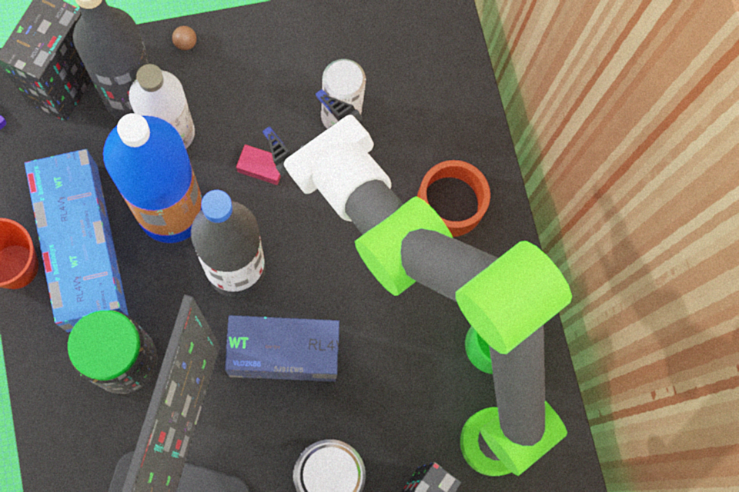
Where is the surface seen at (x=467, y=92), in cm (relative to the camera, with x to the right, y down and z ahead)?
(13.6, -21.2, 142.7)

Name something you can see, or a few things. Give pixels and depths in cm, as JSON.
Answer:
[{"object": "ball", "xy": [184, 38], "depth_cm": 138.9}, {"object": "block", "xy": [258, 164], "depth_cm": 136.3}]

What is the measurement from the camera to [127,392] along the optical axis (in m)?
1.289

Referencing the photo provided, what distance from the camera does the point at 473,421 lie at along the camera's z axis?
1.284 meters

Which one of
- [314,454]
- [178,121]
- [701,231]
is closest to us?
[701,231]

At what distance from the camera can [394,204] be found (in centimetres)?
96.0

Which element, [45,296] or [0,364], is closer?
[45,296]

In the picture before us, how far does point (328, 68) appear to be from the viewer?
1.281m

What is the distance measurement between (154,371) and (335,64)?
0.448 m

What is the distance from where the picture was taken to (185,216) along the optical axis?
1.269m

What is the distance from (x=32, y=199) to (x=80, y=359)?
23.6cm

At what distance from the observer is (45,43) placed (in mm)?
1254

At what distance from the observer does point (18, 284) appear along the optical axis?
128.7 cm

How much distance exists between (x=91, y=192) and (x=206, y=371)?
0.291 m

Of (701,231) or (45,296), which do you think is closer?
(701,231)

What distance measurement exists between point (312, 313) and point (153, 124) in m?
0.357

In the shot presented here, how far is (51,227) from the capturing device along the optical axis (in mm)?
1278

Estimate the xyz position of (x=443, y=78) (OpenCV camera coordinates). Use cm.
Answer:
(10.2, -23.3, 143.1)
